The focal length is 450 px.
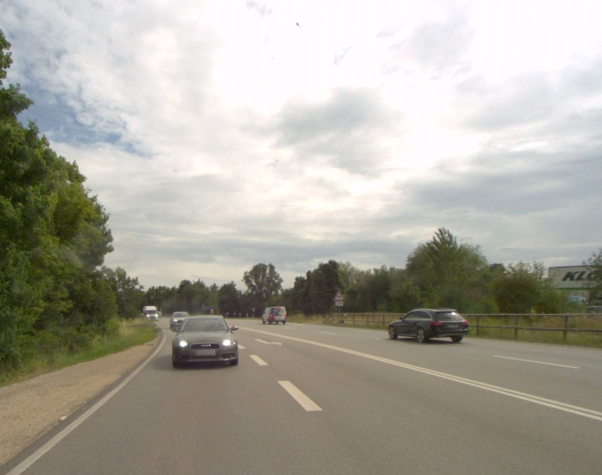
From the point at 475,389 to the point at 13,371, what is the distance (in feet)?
41.4

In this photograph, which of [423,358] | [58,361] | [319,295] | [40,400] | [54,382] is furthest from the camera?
[319,295]

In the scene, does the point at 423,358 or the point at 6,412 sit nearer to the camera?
the point at 6,412

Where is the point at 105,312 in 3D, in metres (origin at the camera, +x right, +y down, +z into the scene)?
(-11.14, 4.15, 23.78)

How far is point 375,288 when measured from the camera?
235 ft

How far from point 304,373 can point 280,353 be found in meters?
5.08

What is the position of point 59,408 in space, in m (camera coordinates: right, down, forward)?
(-4.56, 3.18, 7.43)

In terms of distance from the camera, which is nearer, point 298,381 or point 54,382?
point 298,381

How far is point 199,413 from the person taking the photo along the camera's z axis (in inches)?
270

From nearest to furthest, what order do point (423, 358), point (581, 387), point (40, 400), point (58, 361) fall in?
point (40, 400) → point (581, 387) → point (423, 358) → point (58, 361)

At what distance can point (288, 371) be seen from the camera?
39.0 feet

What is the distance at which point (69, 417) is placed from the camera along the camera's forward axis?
6.72 metres

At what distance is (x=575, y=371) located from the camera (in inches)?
457

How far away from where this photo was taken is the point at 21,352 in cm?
1295

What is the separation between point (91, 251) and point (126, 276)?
31970 millimetres

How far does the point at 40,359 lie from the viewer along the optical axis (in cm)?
1412

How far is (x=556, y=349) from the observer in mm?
16982

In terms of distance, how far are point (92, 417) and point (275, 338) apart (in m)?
18.9

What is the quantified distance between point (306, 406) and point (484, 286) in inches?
1516

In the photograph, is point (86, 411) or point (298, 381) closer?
point (86, 411)

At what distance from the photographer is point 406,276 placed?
58208 millimetres

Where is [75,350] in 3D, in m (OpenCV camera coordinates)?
(-9.83, 4.81, 17.70)

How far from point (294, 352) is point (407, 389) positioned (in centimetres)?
791
